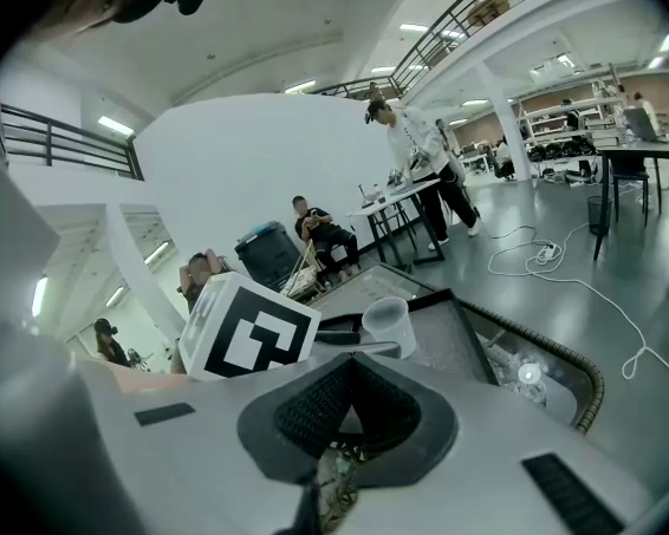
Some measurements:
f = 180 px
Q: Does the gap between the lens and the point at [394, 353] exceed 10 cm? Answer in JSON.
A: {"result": true}
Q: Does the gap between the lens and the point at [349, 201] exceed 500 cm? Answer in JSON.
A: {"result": false}
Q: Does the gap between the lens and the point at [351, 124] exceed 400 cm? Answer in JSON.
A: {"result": false}
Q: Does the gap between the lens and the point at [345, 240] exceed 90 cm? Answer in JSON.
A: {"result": true}
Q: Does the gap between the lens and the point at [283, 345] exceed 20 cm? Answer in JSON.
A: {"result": false}
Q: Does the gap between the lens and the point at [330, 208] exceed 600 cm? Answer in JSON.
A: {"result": false}
